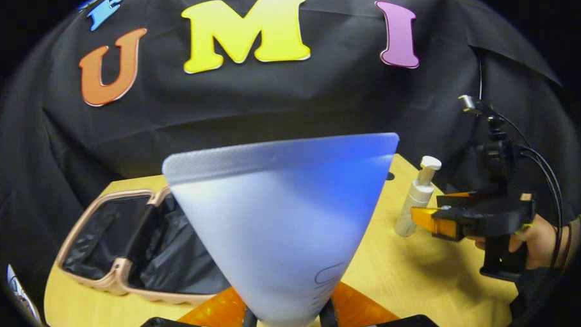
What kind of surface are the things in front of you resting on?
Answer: A light wooden table
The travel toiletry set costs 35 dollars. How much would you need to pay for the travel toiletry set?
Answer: 35 dollars
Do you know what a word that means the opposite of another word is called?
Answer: An antonym
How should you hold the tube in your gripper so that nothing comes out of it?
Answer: Hold it gently but securely, without squeezing hard enough to push out its contents.
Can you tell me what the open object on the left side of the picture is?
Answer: It is an open small suitcase with a pinkish-beige rim and a dark interior.
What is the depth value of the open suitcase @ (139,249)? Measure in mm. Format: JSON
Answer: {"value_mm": 245}
